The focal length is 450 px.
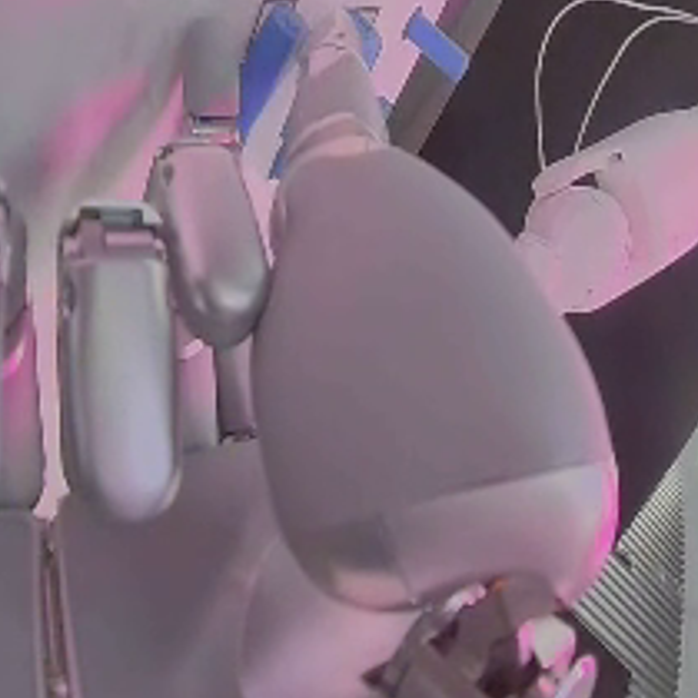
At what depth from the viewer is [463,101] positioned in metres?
0.787

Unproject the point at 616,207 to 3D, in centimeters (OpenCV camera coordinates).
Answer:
(24.0, -8.4, 35.9)

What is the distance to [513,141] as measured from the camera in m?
0.788

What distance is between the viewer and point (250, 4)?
11.8 cm

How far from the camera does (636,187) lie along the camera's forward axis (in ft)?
1.179

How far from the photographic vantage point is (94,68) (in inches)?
3.39

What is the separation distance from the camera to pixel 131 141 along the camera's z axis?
0.116 m

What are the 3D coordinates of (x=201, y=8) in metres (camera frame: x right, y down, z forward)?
(-0.040, -0.073, 0.102)

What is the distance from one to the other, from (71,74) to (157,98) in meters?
0.034

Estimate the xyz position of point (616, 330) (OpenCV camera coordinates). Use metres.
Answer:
(0.632, 0.001, 0.994)

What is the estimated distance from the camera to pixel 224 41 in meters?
0.117

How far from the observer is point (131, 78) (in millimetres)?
99

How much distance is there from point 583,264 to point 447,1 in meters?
0.214

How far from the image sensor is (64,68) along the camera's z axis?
79 mm
